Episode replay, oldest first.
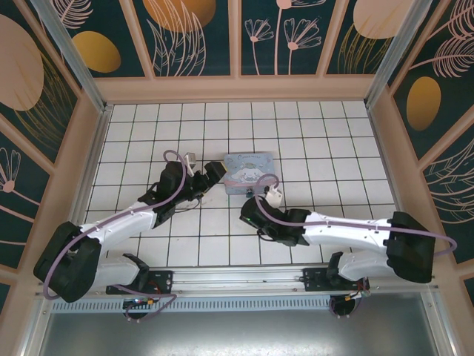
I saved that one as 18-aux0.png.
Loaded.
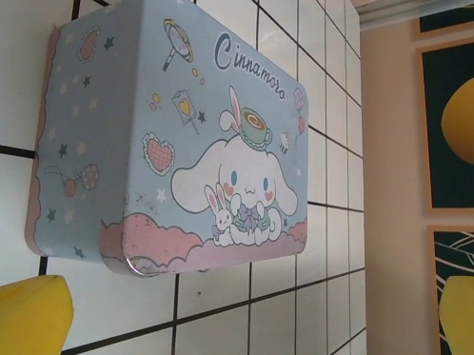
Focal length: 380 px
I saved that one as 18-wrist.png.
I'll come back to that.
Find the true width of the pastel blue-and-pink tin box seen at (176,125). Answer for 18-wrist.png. Somewhere near 126 mm.
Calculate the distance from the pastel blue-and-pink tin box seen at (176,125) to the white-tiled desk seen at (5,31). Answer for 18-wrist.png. It's about 98 mm.
